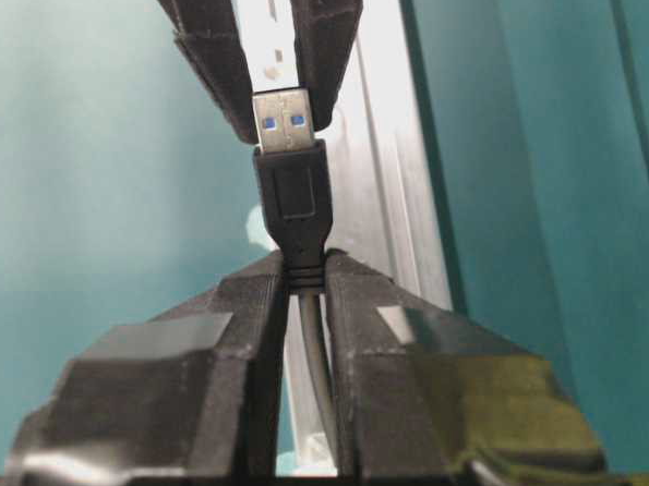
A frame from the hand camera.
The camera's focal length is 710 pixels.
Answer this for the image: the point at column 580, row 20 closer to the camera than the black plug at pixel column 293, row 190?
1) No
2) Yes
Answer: 1)
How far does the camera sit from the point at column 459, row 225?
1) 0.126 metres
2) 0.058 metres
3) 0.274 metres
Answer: 3)
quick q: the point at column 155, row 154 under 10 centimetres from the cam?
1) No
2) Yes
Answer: 1)
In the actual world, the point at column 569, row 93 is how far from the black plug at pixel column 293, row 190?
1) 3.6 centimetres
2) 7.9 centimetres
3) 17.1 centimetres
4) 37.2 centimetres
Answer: 3)
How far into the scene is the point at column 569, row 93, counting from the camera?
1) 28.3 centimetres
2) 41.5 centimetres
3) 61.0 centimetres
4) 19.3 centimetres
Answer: 1)
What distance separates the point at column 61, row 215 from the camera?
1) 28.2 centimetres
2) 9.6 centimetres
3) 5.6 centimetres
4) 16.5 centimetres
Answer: 1)
